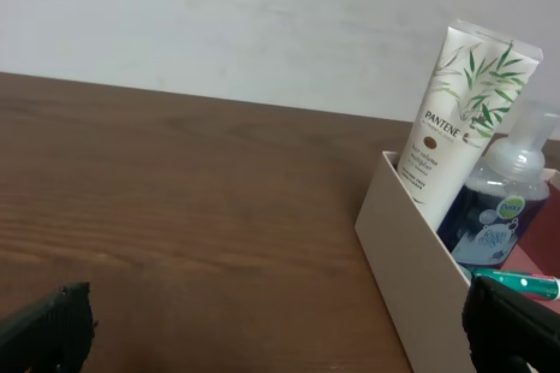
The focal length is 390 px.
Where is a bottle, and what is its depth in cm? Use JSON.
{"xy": [501, 197], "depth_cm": 31.7}
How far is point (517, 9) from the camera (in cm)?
58.0
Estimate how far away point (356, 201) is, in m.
0.441
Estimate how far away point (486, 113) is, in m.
0.264
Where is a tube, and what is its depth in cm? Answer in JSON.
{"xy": [488, 63], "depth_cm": 26.1}
